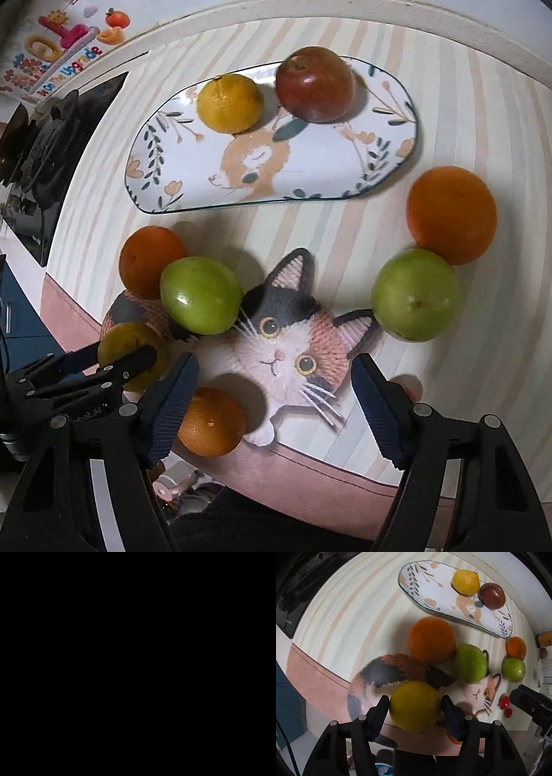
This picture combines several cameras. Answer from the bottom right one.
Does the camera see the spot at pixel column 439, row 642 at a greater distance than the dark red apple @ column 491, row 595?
No
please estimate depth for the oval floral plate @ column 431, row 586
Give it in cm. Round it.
Approx. 15cm
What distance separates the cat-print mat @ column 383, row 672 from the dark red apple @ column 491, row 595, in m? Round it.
Approx. 0.26m
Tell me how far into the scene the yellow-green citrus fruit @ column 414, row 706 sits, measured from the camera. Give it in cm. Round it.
Approx. 10cm
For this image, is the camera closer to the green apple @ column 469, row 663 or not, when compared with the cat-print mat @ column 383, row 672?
Yes
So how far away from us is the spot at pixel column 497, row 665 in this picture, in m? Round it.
Approx. 0.18m
